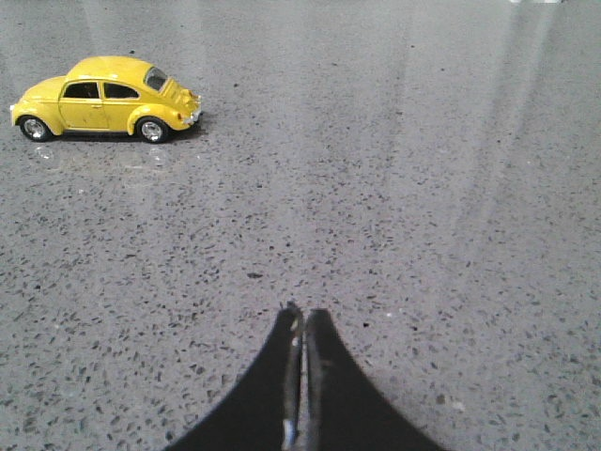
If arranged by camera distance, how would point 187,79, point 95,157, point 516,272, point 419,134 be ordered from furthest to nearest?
point 187,79
point 419,134
point 95,157
point 516,272

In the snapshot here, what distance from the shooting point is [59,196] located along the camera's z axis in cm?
23.6

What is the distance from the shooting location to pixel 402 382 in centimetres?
15.3

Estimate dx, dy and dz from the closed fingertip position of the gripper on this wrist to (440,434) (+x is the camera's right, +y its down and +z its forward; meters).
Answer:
(0.041, 0.034, 0.022)

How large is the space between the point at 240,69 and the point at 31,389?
29.4 centimetres

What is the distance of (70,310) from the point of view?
6.94 inches

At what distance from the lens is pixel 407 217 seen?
0.224 metres

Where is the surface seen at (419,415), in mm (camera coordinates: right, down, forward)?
(36, 62, 144)

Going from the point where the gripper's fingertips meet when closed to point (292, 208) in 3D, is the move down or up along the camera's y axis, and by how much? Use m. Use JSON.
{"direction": "up", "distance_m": 0.035}

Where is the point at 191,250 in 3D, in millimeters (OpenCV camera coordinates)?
(-50, 15, 204)

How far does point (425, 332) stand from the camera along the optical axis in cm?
16.9

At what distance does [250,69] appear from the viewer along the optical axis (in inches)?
15.04

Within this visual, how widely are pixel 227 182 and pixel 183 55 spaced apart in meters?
0.213

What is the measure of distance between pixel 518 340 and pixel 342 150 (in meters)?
0.148

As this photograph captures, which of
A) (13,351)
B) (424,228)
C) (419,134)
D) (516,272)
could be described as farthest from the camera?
(419,134)

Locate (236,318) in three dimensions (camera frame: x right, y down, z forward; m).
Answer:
(-0.026, 0.039, 0.173)

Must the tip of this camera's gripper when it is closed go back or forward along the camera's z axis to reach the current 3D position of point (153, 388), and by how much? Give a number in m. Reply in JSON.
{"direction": "forward", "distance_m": 0.034}

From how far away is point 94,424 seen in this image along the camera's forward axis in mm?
141

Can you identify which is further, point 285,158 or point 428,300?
point 285,158

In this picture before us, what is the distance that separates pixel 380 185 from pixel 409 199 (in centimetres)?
1.8

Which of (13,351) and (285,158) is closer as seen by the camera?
(13,351)

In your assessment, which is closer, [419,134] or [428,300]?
[428,300]

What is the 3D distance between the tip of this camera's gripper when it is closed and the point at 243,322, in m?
0.060

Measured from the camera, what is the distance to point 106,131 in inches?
11.04

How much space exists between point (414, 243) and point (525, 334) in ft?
0.193

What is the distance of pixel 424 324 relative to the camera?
0.172 metres

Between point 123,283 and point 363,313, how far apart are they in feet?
0.320
